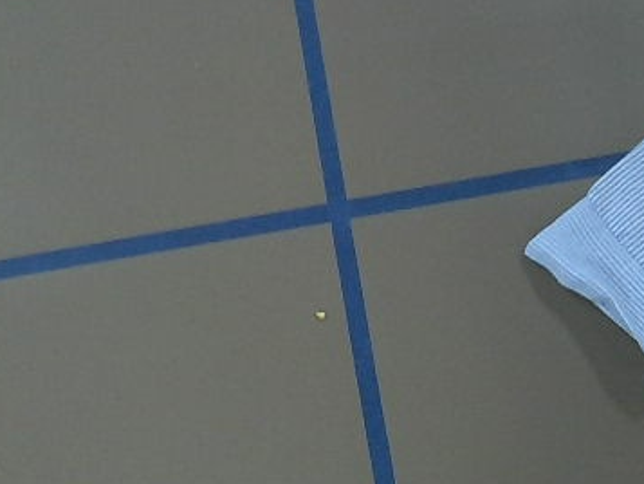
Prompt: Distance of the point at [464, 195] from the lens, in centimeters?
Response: 42.5

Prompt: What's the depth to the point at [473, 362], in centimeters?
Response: 41.0

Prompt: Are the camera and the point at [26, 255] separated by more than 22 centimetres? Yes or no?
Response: Yes

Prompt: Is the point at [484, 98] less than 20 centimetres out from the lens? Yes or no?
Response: No

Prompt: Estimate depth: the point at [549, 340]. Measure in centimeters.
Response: 41.1

